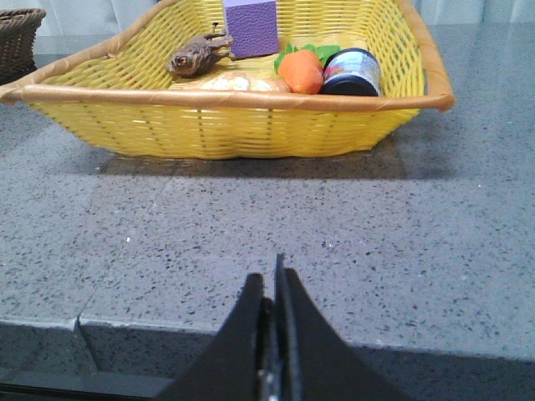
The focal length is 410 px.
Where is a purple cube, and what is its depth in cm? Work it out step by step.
Position in the image: (249, 18)
Edges: (227, 29), (277, 26)
Apparent span = √((277 − 227)² + (29 − 26)²) = 50 px
Real span ≈ 6.0 cm
Distance from the camera = focal length × real span ÷ apparent span = 410 × 6.0 ÷ 50 = 49.2 cm
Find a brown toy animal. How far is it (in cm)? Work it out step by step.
Position in the image: (196, 58)
Edges: (169, 70), (231, 37)
Apparent span = √((231 − 169)² + (70 − 37)²) = 70 px
Real span ≈ 7.9 cm
Distance from the camera = focal length × real span ÷ apparent span = 410 × 7.9 ÷ 70 = 46.3 cm
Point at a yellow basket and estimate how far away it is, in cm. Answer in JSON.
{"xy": [112, 92], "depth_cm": 25.7}
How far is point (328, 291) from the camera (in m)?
0.198
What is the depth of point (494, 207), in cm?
24.7
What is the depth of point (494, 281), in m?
0.197
